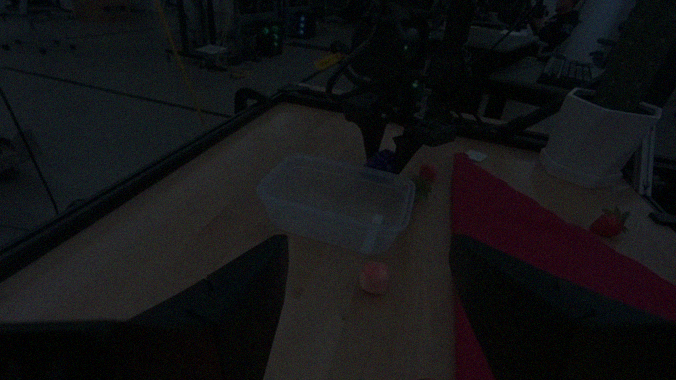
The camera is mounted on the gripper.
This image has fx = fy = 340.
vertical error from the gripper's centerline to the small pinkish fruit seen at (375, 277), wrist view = 0.130 metres down
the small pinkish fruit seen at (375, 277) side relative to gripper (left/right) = right
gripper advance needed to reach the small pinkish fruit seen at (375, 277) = 0.181 metres
